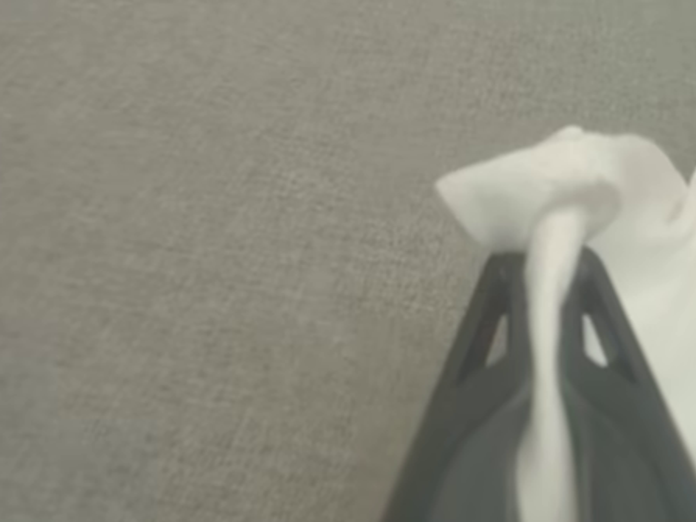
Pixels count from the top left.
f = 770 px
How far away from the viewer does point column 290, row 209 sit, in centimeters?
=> 19.0 centimeters
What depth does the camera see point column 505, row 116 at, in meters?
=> 0.210 meters
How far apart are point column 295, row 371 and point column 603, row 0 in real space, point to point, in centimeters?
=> 17.9 centimeters
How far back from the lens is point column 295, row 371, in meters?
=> 0.162 meters
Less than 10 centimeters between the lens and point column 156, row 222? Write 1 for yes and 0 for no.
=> 0
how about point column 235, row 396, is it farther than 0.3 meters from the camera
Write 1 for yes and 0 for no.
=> 0
